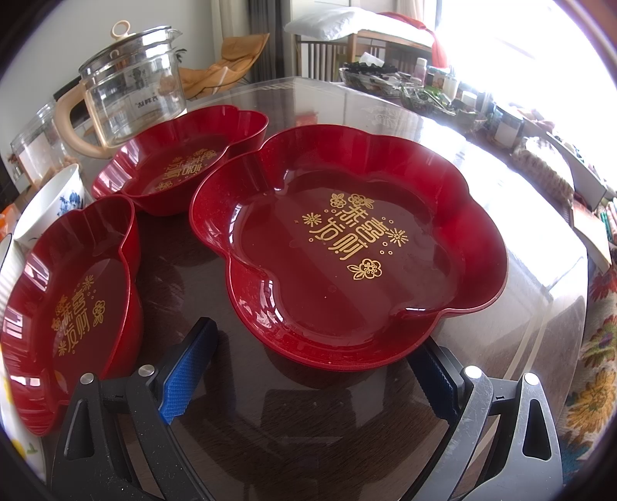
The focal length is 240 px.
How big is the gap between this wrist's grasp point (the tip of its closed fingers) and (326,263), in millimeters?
35

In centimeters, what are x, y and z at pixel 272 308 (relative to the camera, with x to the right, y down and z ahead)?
(-1.7, 2.7, 11.7)

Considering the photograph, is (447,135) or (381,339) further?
(447,135)

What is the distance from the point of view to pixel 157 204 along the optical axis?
142 mm

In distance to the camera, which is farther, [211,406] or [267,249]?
[267,249]

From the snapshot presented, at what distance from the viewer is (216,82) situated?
1.27 meters

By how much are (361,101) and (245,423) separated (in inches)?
17.96

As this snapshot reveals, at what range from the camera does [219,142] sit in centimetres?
23.1

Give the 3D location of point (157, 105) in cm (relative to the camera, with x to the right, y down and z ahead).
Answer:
(-20.6, -20.9, 23.5)

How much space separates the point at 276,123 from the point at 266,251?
22.4cm

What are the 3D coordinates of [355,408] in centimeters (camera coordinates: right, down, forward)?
(2.4, 7.2, 9.4)

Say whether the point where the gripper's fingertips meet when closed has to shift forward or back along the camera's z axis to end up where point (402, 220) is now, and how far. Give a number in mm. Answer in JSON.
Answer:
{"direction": "forward", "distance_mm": 28}

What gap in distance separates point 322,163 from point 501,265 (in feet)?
0.49

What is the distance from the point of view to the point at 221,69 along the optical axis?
121.0cm

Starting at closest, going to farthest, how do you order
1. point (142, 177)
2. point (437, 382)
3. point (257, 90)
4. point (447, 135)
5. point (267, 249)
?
1. point (437, 382)
2. point (267, 249)
3. point (142, 177)
4. point (447, 135)
5. point (257, 90)

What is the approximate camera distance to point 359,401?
96 millimetres

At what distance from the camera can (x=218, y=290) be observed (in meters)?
0.13

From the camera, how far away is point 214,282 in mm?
137

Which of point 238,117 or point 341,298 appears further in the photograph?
point 238,117

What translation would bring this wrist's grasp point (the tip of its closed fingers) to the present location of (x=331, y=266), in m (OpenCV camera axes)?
(0.013, -0.030, 0.006)

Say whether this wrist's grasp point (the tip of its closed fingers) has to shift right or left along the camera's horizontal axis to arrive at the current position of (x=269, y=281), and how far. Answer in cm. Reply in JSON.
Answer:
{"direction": "left", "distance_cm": 2.1}

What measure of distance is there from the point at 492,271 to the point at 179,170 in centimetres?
26.8

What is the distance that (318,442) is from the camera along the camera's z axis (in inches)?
3.31

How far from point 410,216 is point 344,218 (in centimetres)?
4.9

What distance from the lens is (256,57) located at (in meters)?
1.44

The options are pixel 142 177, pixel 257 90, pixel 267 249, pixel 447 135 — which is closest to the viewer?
pixel 267 249

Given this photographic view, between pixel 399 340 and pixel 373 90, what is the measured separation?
74.4 cm
